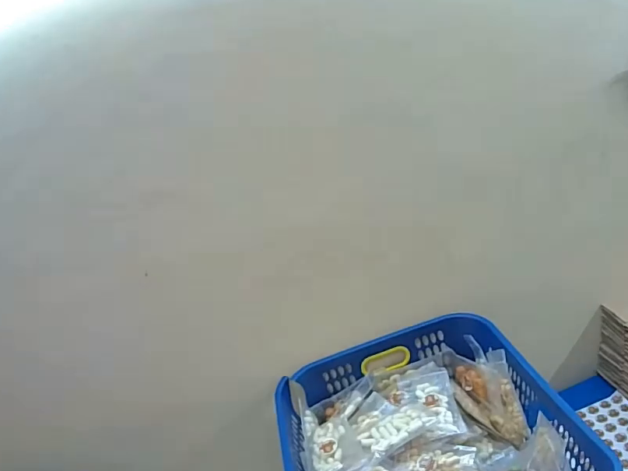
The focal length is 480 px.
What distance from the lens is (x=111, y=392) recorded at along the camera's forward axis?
911mm

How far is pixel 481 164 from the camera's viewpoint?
87.7 cm

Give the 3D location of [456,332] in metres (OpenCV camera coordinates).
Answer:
(0.287, 0.194, 0.923)

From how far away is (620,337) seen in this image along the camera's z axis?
0.970 m

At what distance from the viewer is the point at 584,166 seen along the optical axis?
3.064 ft

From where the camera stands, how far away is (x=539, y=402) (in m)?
0.687

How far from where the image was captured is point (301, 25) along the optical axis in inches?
30.67

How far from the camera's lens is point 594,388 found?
1.045 m

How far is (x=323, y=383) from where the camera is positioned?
921mm

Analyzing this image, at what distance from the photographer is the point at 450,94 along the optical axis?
2.704 ft

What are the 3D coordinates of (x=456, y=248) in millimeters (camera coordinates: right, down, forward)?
(279, 22, 912)
